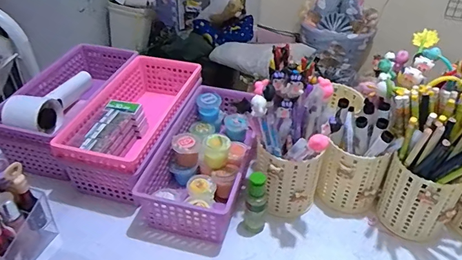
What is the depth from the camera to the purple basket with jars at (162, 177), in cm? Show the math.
Opposite edges: (219, 88), (172, 232)
Real size across the line of sight ≈ 21.3 cm
Apparent size = √((219 - 172)² + (232 - 88)²) = 151 px
Focal length ≈ 390 px
Distance = focal length × real size / apparent size = 390 × 21.3 / 151 = 55.0 cm
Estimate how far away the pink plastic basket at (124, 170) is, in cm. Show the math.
Opposite edges: (155, 57), (81, 191)
Real size across the line of sight ≈ 22.8 cm
Apparent size = √((155 - 81)² + (191 - 57)²) = 153 px
Distance = focal length × real size / apparent size = 390 × 22.8 / 153 = 58.1 cm
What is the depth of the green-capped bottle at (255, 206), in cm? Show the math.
Opposite edges: (259, 171), (252, 233)
Real size across the line of sight ≈ 7.4 cm
Apparent size = √((259 - 252)² + (233 - 171)²) = 62 px
Distance = focal length × real size / apparent size = 390 × 7.4 / 62 = 46.5 cm
